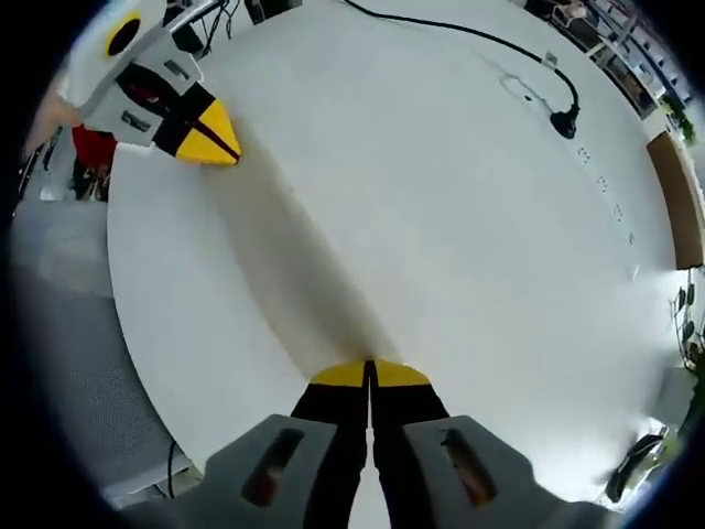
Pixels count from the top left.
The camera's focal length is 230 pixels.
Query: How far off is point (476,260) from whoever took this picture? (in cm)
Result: Approx. 15.6 centimetres
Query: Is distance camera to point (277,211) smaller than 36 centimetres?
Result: Yep
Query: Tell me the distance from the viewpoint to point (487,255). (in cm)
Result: Approx. 15.6 centimetres
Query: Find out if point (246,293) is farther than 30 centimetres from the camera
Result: Nope
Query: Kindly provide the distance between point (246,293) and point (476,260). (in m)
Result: Approx. 0.174 metres
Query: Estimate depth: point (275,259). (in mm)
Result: Approx. 164 millimetres
